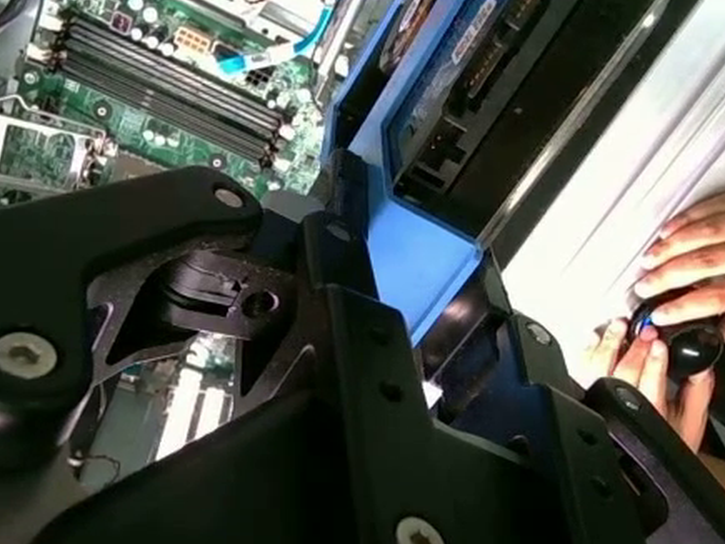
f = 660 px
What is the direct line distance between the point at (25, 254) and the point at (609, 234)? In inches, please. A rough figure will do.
About 18 in.

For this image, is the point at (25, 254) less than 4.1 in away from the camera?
Yep.

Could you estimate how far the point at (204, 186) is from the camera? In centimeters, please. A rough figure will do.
About 11 cm.

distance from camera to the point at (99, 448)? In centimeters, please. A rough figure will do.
Its depth is about 39 cm.

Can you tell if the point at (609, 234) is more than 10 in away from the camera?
Yep.

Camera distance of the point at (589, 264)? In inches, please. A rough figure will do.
Roughly 19 in from the viewpoint.

